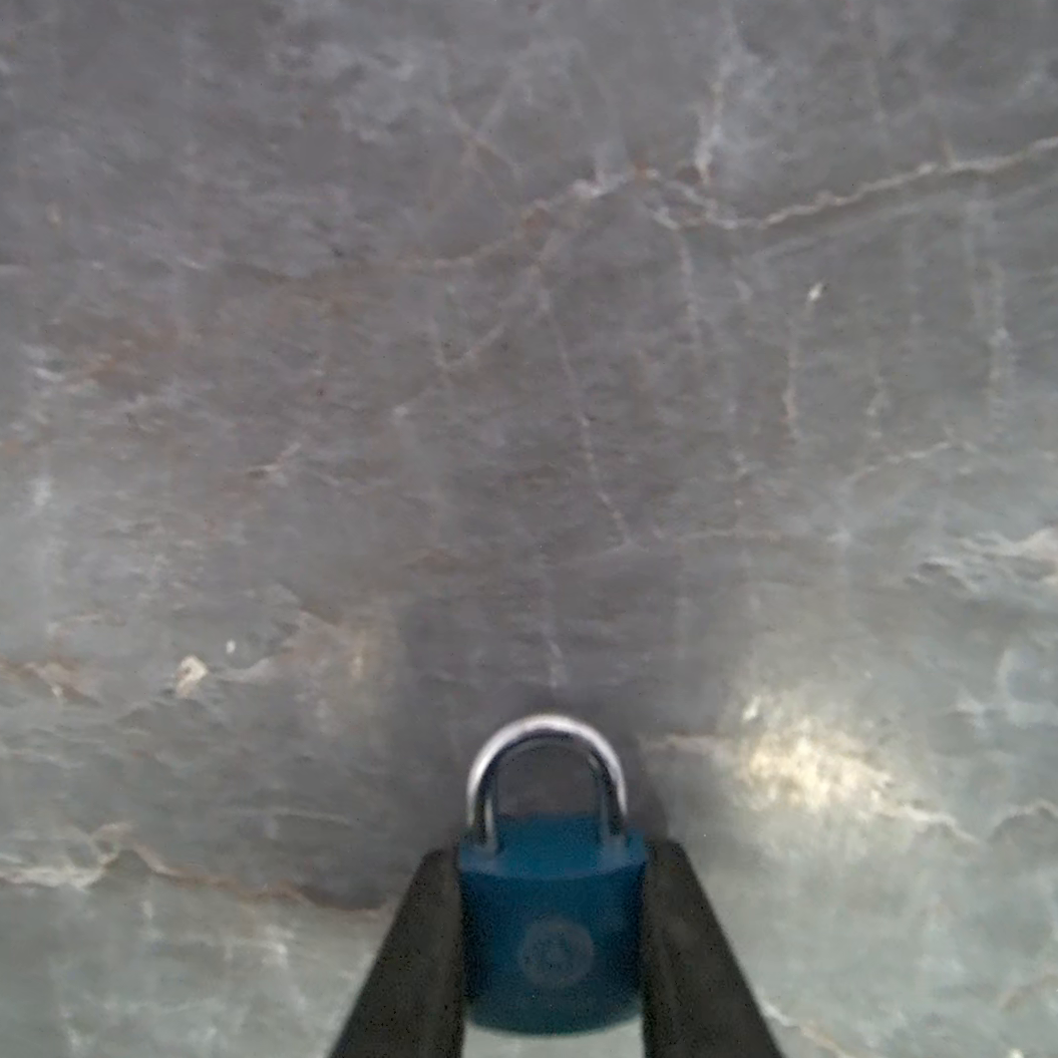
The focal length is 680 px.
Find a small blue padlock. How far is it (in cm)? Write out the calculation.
Position in the image: (548, 871)
Opposite edges: (459, 873), (642, 873)
Span in pixels = 642 − 459 = 183 px
Real span ≈ 2.3 cm
Depth = focal length × real span ÷ span in pixels = 680 × 2.3 ÷ 183 = 8.5 cm
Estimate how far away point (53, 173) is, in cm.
8.0
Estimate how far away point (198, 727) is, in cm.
9.5
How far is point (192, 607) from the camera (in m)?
0.091
